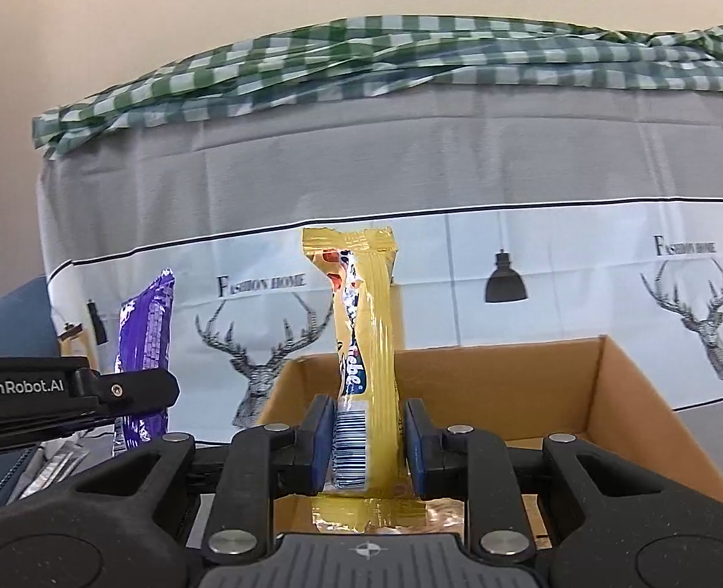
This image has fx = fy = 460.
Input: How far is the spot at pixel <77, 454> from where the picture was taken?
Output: Roughly 457 mm.
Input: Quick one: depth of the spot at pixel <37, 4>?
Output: Roughly 646 mm.
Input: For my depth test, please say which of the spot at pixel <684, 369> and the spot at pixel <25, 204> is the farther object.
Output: The spot at pixel <25, 204>.
